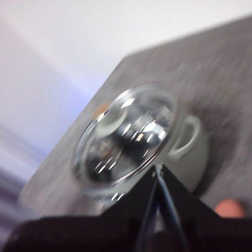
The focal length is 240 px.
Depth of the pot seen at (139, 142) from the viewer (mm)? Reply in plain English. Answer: The pot seen at (139, 142) appears at a camera distance of 505 millimeters.
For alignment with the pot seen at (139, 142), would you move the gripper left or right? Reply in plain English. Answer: In this image, the pot seen at (139, 142) sits on the gripper's left.
